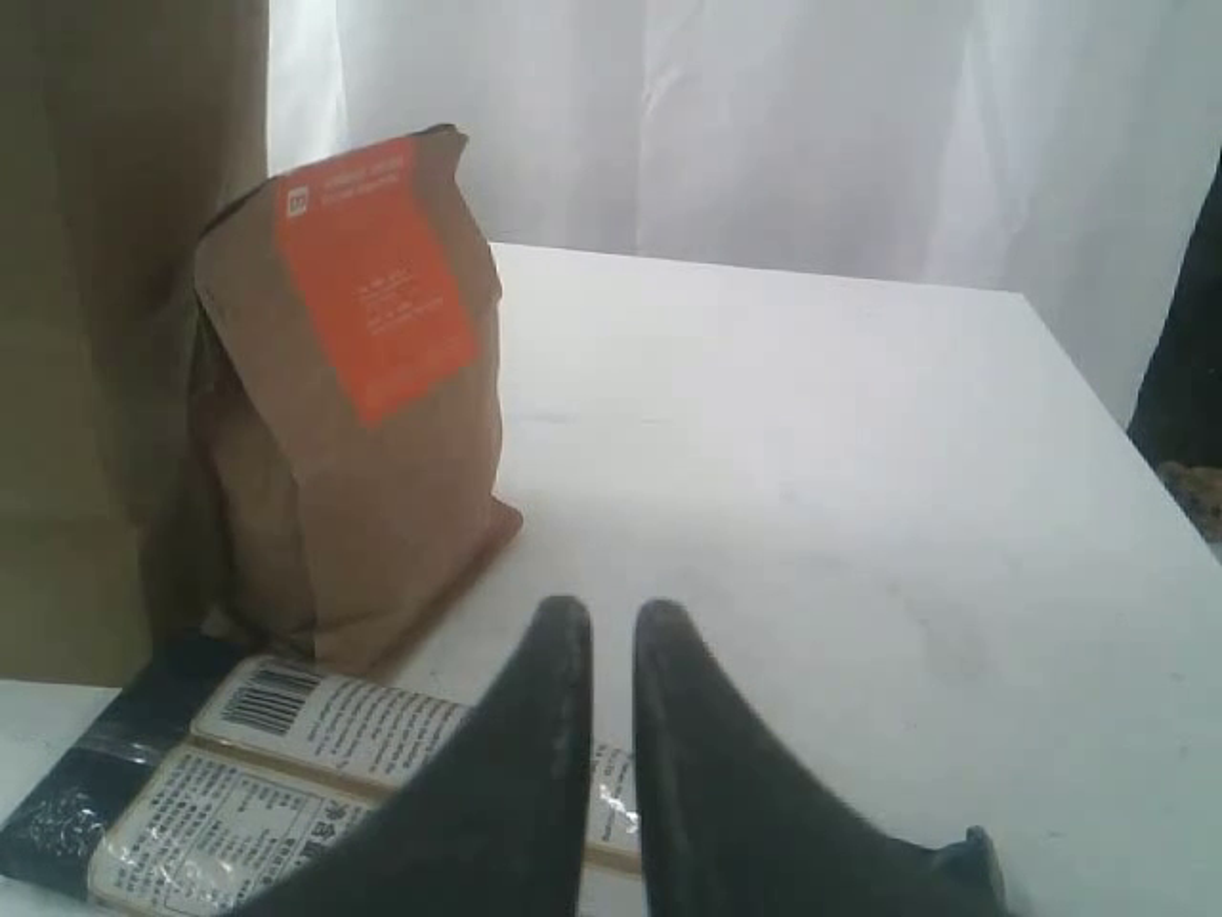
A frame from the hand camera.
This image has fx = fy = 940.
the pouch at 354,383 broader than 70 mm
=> Yes.
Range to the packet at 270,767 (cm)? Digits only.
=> 29.2
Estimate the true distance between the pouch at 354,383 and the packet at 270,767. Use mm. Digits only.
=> 123
